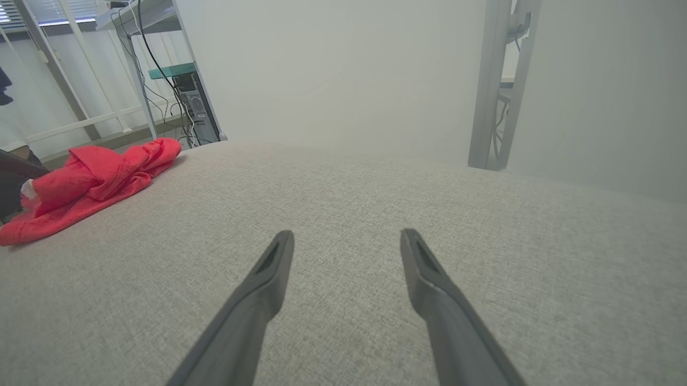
camera-to-garment located at (91, 179) distance - 28.0 centimeters.
shallower of point (103, 172) and point (177, 326) - Point (177, 326).
farther target (point (58, 293), point (112, 26)) - Point (112, 26).
point (274, 214) vs point (97, 76) nearer - Point (274, 214).
